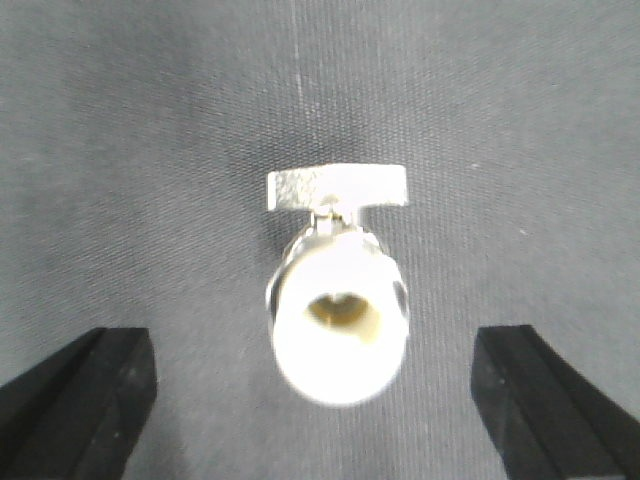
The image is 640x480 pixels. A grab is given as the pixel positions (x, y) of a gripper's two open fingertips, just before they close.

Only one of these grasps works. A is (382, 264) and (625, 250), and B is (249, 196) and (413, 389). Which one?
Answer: B

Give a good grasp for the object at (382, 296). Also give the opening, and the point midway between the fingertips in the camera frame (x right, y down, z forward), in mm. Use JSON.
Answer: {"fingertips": [[240, 269], [431, 259]], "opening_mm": 61, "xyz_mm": [8, 15, 158]}

